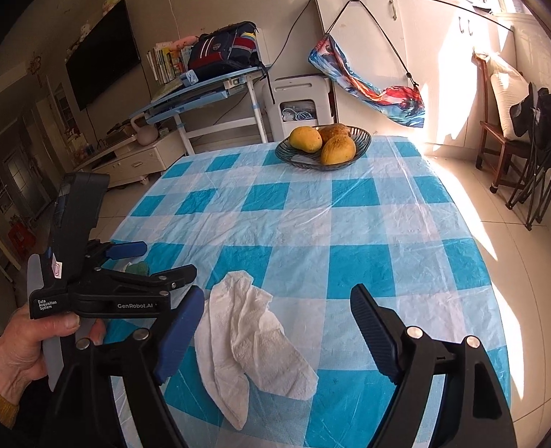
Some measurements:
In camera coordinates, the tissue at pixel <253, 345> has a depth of 131 millimetres.
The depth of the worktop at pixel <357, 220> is 219 millimetres.
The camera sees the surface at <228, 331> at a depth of 154 millimetres.
